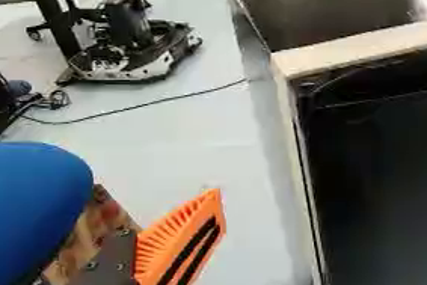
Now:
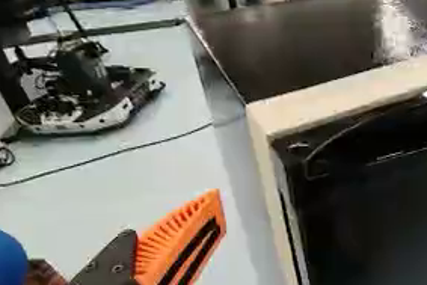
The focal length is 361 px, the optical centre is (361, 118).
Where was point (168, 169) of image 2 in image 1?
[204, 119]
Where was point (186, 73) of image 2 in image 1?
[222, 30]
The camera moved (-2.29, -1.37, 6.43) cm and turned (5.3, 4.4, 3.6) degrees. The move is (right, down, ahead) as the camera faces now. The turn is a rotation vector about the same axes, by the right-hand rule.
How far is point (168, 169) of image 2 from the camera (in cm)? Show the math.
Same point in image 1: (204, 119)
Lens distortion: small
With the camera's turn undone = (204, 119) rotated by (-5.3, -4.4, -3.6) degrees = (170, 164)
Shift in y = 164 − 169 = -5 px, too small to triangulate
Depth by eye ≈ 152.8 cm
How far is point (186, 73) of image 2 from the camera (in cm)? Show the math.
Same point in image 1: (222, 30)
Lens distortion: small
With the camera's turn undone = (222, 30) rotated by (-5.3, -4.4, -3.6) degrees = (188, 72)
Shift in x = 188 − 186 = 2 px, too small to triangulate
Depth by eye ≈ 250.3 cm
